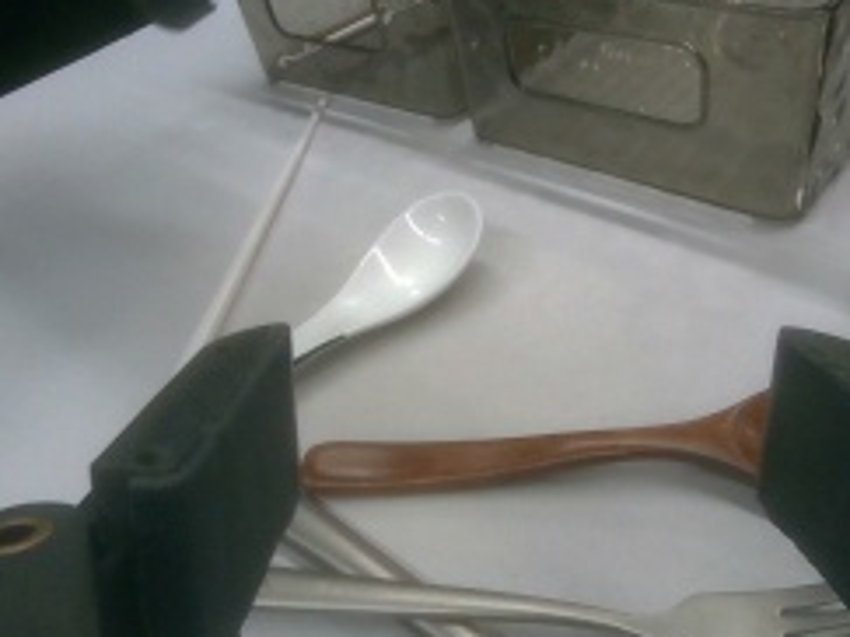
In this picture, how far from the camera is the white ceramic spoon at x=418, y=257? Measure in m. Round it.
0.27
